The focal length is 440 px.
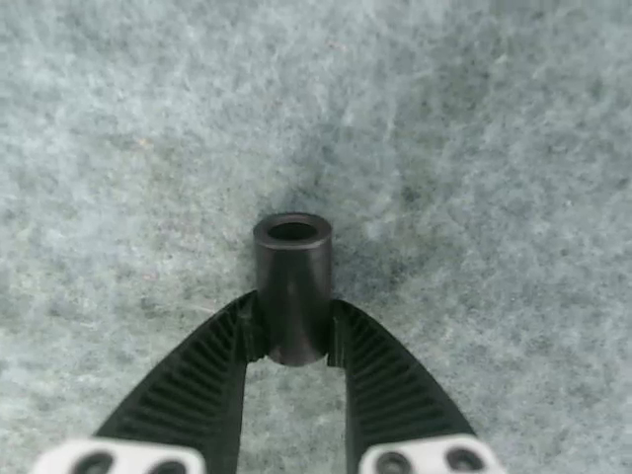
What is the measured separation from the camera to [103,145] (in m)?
0.113

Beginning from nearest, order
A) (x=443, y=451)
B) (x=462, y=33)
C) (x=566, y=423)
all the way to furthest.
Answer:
(x=443, y=451) → (x=462, y=33) → (x=566, y=423)

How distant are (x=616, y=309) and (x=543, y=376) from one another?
2.8cm

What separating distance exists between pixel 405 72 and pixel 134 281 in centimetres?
9.0

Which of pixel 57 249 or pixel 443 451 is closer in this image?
pixel 443 451

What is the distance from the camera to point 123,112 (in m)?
0.111

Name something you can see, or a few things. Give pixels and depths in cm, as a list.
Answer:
- black sleeve [293, 281]: 10.3 cm

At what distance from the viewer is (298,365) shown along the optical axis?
0.378 feet

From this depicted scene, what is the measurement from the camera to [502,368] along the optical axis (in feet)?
0.430

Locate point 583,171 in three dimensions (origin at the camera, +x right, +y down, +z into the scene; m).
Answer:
(0.067, -0.017, 0.115)

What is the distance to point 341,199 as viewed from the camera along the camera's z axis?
0.117m

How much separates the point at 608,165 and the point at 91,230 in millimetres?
136

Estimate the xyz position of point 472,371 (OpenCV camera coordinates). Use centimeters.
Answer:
(4.3, 3.9, 13.1)

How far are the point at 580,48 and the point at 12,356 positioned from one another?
0.567 ft

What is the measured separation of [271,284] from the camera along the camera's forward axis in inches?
4.14

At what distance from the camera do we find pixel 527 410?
135 mm

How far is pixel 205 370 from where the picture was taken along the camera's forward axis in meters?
0.095

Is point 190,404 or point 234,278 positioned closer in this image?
point 190,404
